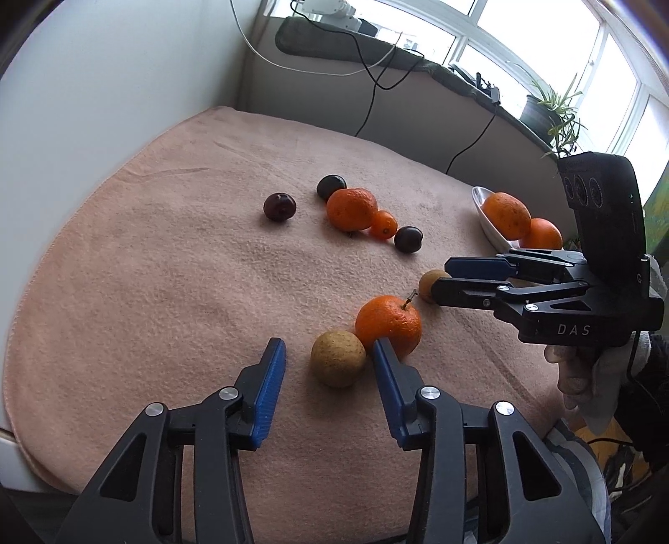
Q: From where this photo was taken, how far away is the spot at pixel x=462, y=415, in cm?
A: approximately 6.2 cm
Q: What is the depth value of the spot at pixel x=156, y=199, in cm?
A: approximately 16.2 cm
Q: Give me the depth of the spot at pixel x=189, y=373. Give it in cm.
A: approximately 10.2 cm
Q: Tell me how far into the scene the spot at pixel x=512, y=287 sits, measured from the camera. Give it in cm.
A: approximately 12.3 cm
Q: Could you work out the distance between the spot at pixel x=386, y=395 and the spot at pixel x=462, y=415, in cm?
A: approximately 2.9 cm
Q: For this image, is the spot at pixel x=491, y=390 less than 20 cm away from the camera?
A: yes
